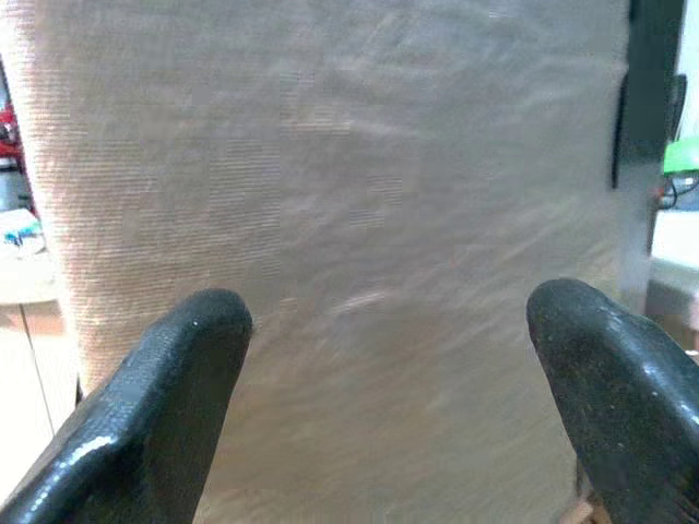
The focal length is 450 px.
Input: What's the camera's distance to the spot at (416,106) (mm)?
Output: 185 millimetres.
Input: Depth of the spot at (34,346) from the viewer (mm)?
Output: 789 millimetres.
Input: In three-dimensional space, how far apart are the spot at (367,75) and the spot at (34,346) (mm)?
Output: 877 millimetres.
